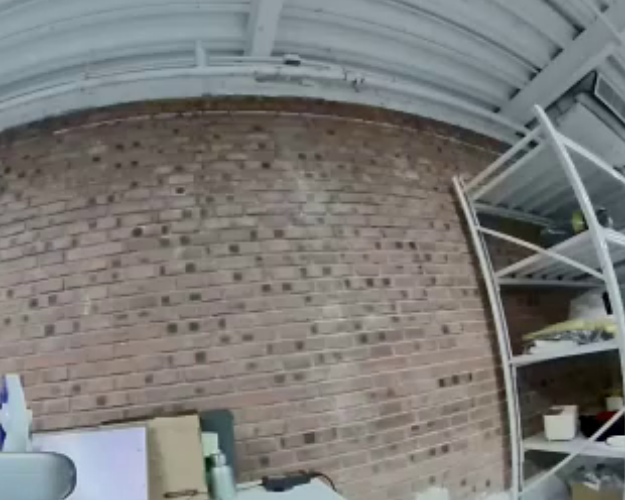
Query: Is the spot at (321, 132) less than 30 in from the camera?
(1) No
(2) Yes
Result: 1
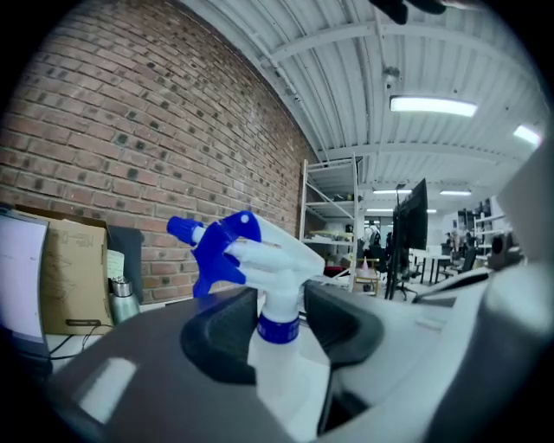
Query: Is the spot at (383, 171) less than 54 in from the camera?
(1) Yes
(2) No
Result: 2
